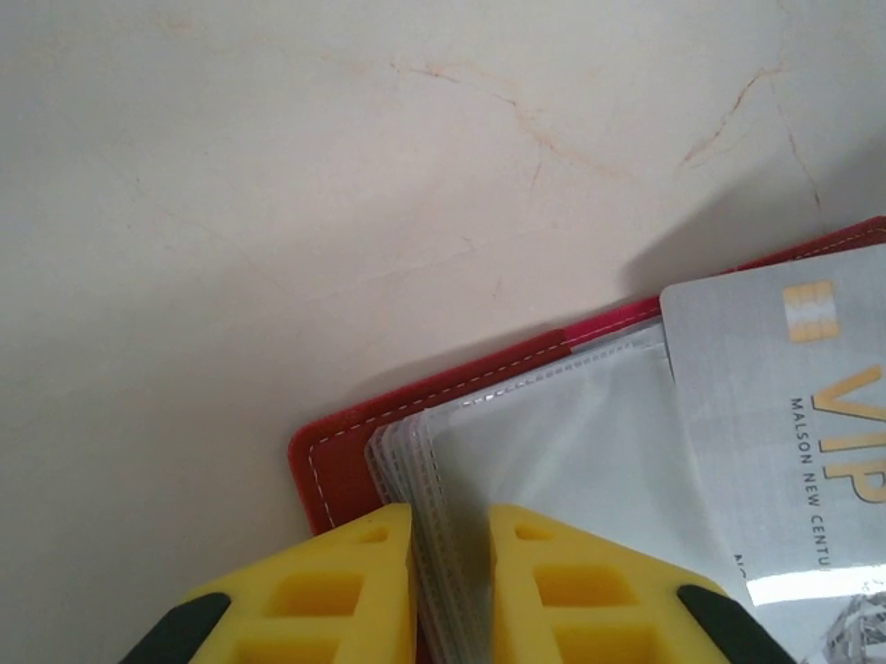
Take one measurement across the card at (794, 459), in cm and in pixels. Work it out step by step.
Physical span ≈ 6.6 cm
Endpoints: (772, 266), (811, 597)
Span in pixels = √((811 - 772)² + (597 - 266)²) = 333 px
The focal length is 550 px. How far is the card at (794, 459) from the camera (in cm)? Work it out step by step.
Depth = focal length · physical span / span in pixels = 550 · 6.6 / 333 = 10.9 cm
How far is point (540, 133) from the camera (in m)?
0.111
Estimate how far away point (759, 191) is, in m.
0.133
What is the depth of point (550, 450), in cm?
10.2
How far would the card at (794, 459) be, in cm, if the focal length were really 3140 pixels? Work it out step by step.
Depth = focal length · physical span / span in pixels = 3140 · 6.6 / 333 = 62.2 cm
